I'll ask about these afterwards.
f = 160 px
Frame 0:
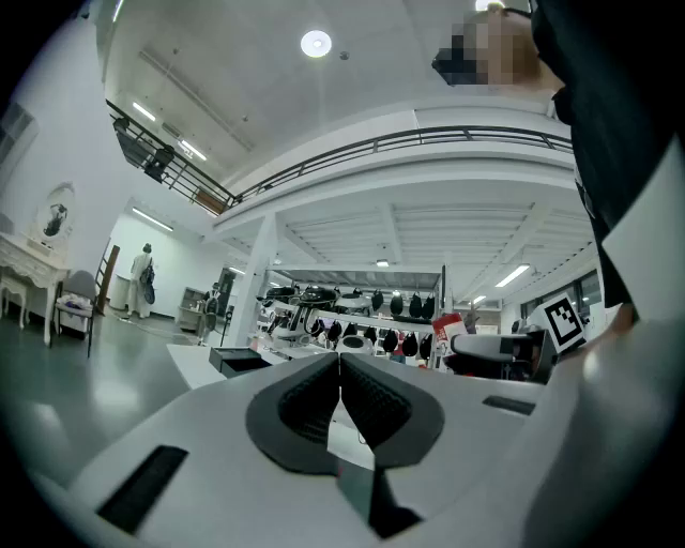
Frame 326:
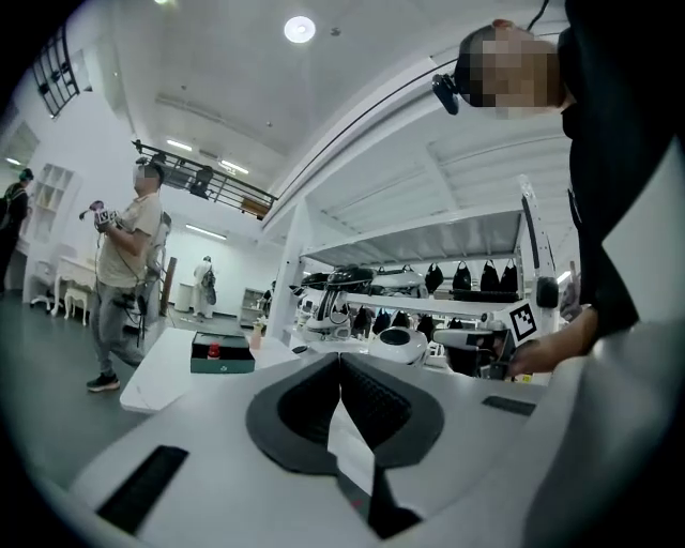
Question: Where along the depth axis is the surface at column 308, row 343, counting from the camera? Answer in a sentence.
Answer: The picture puts the surface at column 308, row 343 at a depth of 1.27m.

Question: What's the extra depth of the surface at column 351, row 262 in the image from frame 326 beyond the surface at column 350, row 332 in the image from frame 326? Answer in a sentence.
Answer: Depth-wise, the surface at column 351, row 262 in the image from frame 326 exceeds the surface at column 350, row 332 in the image from frame 326 by 0.34m.

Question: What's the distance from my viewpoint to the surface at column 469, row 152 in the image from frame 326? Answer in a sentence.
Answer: Along the camera's viewing axis, the surface at column 469, row 152 in the image from frame 326 is 1.06m out.

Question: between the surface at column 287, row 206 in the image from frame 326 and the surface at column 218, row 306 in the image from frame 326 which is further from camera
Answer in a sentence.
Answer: As for the surface at column 287, row 206 in the image from frame 326 and the surface at column 218, row 306 in the image from frame 326, the farther away is the surface at column 218, row 306 in the image from frame 326.

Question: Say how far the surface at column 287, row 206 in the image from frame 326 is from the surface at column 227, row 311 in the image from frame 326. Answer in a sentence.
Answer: The distance separating the surface at column 287, row 206 in the image from frame 326 and the surface at column 227, row 311 in the image from frame 326 is roughly 3.88m.

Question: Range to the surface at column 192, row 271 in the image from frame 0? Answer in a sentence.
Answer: The range from the camera to the surface at column 192, row 271 in the image from frame 0 is 3.78m.

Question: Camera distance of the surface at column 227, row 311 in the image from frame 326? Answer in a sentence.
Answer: From the lens, the surface at column 227, row 311 in the image from frame 326 is about 4.36m away.

